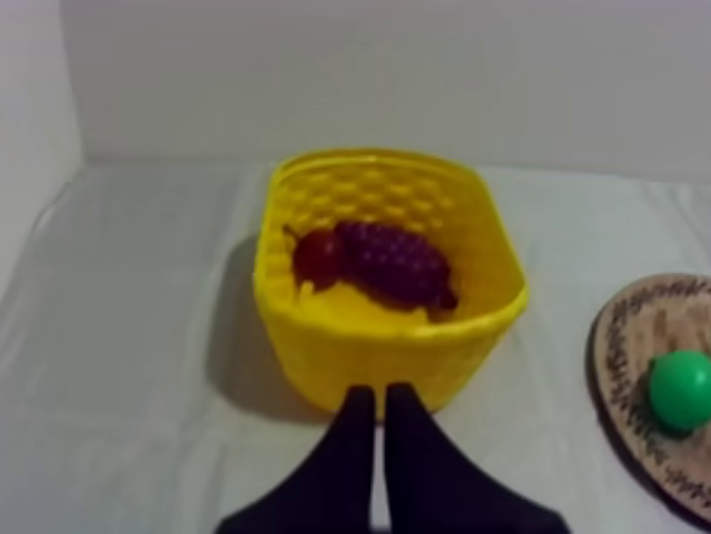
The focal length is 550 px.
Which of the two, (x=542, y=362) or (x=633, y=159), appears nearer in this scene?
(x=542, y=362)

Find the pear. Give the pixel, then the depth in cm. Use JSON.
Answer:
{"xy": [686, 389], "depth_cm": 37.1}

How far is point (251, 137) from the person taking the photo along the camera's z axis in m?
0.72

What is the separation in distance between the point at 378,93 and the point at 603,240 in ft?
1.11

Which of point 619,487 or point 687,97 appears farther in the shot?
point 687,97

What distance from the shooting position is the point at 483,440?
401 millimetres

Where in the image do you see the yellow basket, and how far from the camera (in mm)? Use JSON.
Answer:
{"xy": [388, 348], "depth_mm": 341}

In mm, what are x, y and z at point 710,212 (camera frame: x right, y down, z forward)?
(526, -83, 689)

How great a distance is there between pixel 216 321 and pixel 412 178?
23.0 cm

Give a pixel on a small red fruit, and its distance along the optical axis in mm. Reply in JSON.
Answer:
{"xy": [315, 256], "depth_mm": 505}

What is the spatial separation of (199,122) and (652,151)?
2.152ft

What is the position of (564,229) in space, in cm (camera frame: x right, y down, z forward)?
(25.2, -4.6, 63.1)

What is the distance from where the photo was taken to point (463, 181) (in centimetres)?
49.6

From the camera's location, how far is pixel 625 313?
1.650ft

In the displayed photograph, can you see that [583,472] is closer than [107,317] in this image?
Yes

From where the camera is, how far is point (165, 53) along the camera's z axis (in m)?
0.64

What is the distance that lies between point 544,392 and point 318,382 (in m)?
0.20

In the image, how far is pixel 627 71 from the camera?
0.66 metres

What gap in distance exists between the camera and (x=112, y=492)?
1.147 ft

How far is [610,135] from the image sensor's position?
0.71 metres
